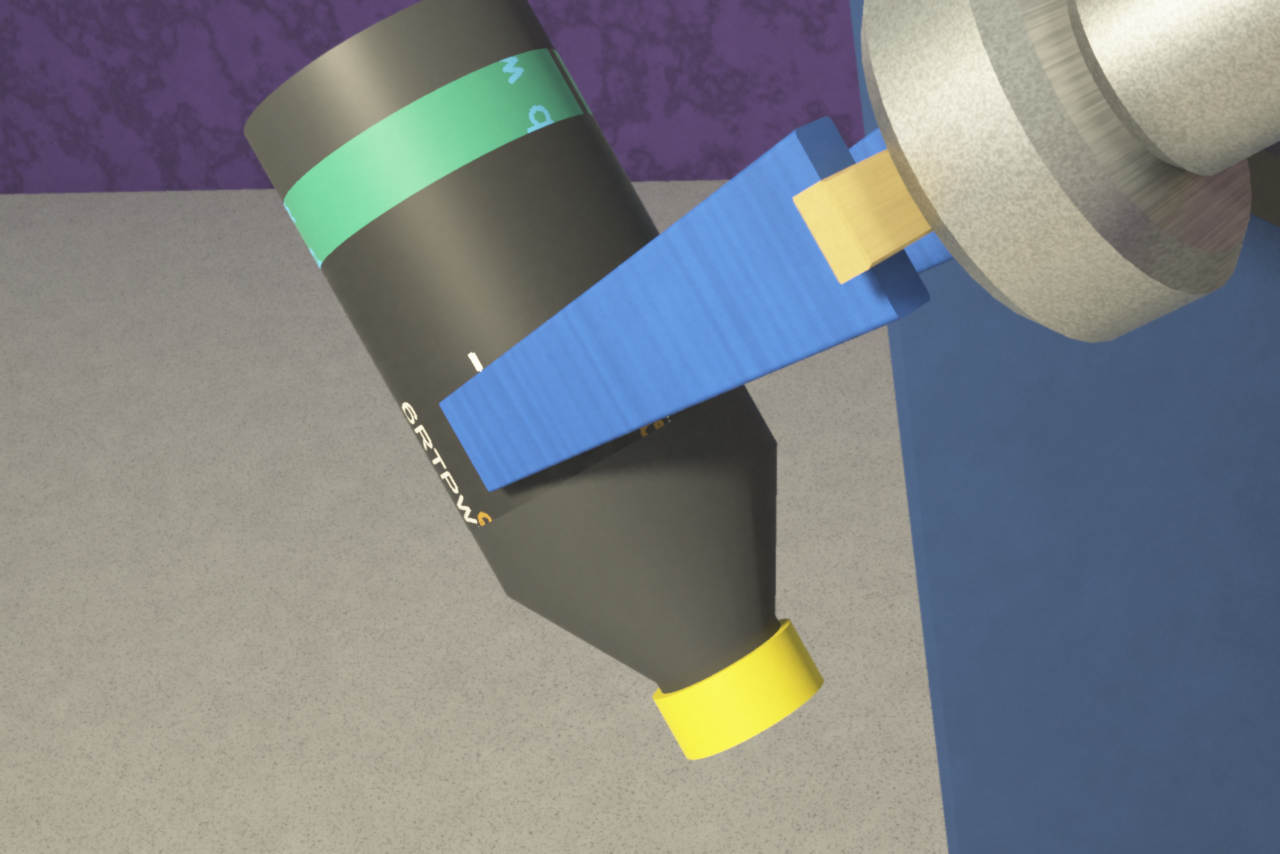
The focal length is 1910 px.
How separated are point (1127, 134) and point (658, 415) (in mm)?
84

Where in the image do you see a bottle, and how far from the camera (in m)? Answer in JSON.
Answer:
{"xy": [470, 257], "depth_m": 0.332}

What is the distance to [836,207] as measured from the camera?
261mm

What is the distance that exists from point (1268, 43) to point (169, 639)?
2.23 metres

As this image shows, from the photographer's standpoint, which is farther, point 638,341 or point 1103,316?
point 638,341

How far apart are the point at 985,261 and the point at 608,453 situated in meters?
0.09

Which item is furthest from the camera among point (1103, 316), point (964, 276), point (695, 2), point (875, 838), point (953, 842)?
point (695, 2)

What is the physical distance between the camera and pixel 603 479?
333 mm

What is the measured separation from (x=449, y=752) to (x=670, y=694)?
5.672 feet

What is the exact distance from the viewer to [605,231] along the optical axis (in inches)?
13.37

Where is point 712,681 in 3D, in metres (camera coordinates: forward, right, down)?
(0.348, 0.013, 0.046)

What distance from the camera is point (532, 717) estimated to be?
6.819 ft

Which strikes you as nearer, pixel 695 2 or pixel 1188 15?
pixel 1188 15

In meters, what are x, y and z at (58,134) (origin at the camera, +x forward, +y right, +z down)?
(4.135, -1.258, -0.633)

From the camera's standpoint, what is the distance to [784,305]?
0.928 feet

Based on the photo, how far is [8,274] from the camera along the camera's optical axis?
3758 millimetres

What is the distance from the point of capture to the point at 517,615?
89.62 inches

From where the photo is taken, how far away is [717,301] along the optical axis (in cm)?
29.0
